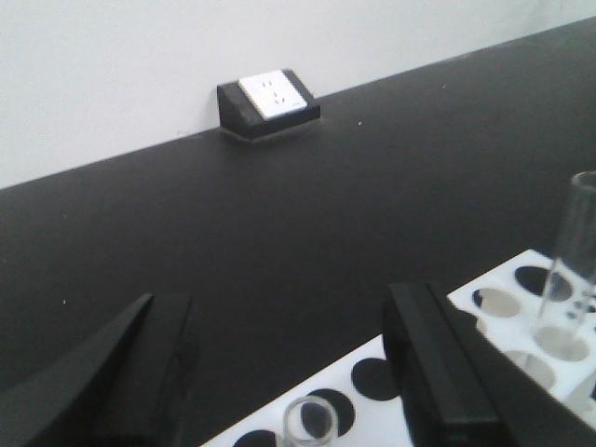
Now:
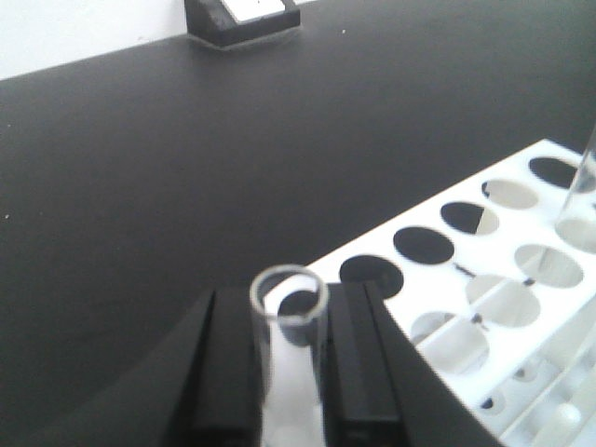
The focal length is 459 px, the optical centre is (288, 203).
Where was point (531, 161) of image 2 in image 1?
[517, 270]
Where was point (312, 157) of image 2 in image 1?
[331, 247]
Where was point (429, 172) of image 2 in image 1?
[439, 263]
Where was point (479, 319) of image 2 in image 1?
hidden
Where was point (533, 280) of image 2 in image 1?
hidden
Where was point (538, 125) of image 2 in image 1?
[540, 216]
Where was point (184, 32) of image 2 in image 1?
[218, 125]
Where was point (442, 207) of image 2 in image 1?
hidden
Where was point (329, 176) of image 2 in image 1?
[347, 266]
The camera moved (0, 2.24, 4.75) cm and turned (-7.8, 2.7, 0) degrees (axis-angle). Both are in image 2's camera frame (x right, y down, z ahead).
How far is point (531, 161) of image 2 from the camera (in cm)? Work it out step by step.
In image 1: (517, 270)
Lens distortion: small
With the camera's turn undone = (517, 270) rotated by (7.8, -2.7, 0) degrees = (488, 206)
Shift in y = 206 - 161 = 45 px
Pixels from centre = 206 - 203 = 3 px
Depth = (focal length * move down - pixels from centre * move ahead) / shift = (459 * 2.24 - 3 * 4.75) / 45 = (1028.16 - 14.25) / 45 = 1013.91 / 45 = 22.5 cm
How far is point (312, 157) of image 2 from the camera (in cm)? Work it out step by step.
In image 1: (331, 247)
Lens distortion: small
With the camera's turn undone = (331, 247) rotated by (7.8, -2.7, 0) degrees = (309, 184)
Shift in y = 184 - 157 = 27 px
Pixels from centre = 184 - 203 = -19 px
Depth = (focal length * move down - pixels from centre * move ahead) / shift = (459 * 2.24 - (-19) * 4.75) / 27 = (1028.16 - (-90.25)) / 27 = 1118.41 / 27 = 41.4 cm
